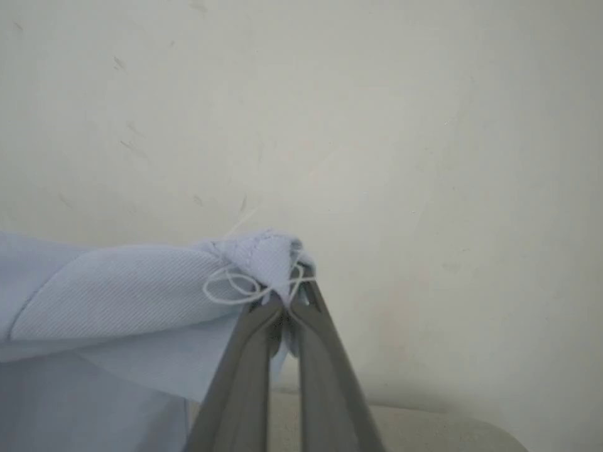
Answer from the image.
From this vantage point, how far off is the spot at pixel [472, 181]?
Answer:
The camera is 38.0 centimeters from the spot at pixel [472, 181].
Taking the spot at pixel [340, 20] as the closer one, how much farther is the spot at pixel [496, 372]?
Answer:
25.8 centimeters farther.
distance from camera to the spot at pixel [497, 73]?
Answer:
It's about 32.2 centimeters away.
Is the spot at pixel [535, 109] or the spot at pixel [487, 406] the nearer one?
Answer:
Closer: the spot at pixel [535, 109]
Say the depth of the spot at pixel [238, 22].
Answer:
Approximately 30.6 centimeters.
